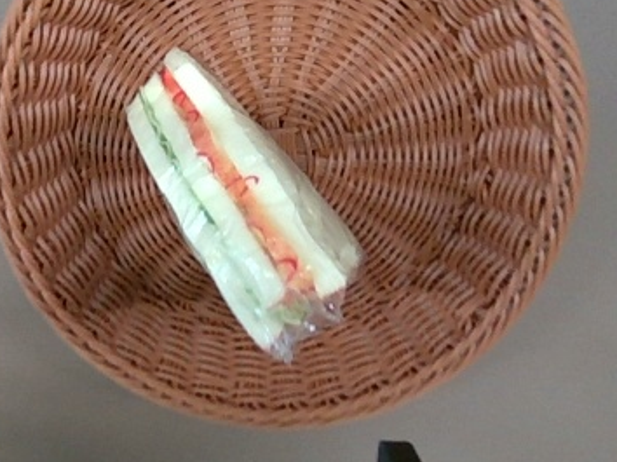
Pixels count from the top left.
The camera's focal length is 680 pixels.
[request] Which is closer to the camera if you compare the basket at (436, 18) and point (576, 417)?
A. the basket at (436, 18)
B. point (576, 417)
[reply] A. the basket at (436, 18)
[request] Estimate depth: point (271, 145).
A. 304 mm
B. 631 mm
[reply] A. 304 mm
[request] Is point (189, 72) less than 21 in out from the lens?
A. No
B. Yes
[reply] B. Yes
